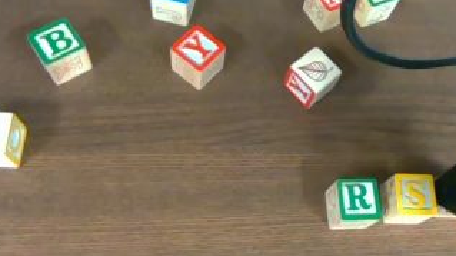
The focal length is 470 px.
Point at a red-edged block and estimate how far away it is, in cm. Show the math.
Location: (196, 52)
Opposite edges: (180, 39), (215, 74)
Apparent span = sqrt((215 - 180)**2 + (74 - 39)**2) = 49 px
Real span ~ 3.6 cm
Distance from the camera = focal length * real span / apparent span = 470 * 3.6 / 49 = 34.5 cm
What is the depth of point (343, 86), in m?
0.392
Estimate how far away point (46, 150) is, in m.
0.328
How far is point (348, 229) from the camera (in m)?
0.346
